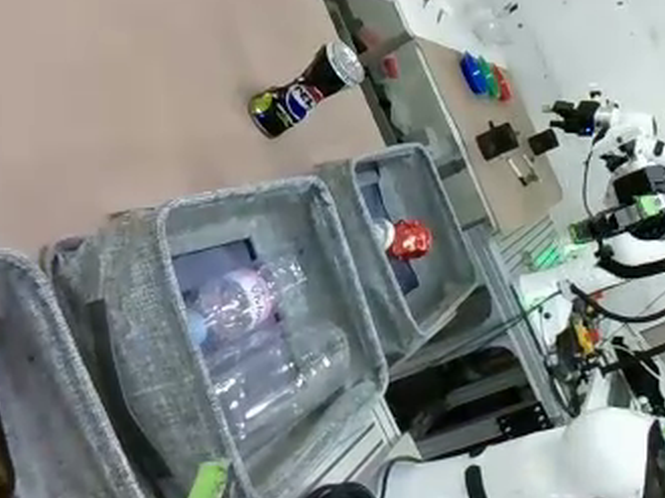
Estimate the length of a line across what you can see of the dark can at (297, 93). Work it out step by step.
Real size: about 14.0 cm
Opposite edges: (254, 122), (355, 55)
Size in the image = sqrt((355 - 254)^2 + (122 - 55)^2) = 121 px
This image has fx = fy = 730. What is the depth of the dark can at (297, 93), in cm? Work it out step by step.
Distance from the camera = focal length * real size / size in the image = 730 * 14.0 / 121 = 84.5 cm
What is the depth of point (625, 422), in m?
0.872
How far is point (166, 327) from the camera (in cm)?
43.9
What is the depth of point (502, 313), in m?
2.091
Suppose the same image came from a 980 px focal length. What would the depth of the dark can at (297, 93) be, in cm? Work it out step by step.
Distance from the camera = focal length * real size / size in the image = 980 * 14.0 / 121 = 113.4 cm
